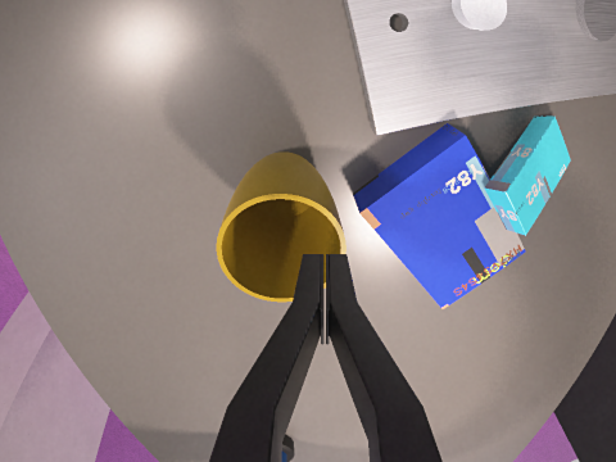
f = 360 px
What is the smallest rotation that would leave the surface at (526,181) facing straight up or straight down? 25°
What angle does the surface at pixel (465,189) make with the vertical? 90°
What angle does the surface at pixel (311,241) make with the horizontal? 85°
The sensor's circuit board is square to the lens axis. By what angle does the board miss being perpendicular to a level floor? 59°
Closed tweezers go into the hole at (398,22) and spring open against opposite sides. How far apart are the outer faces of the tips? 1cm
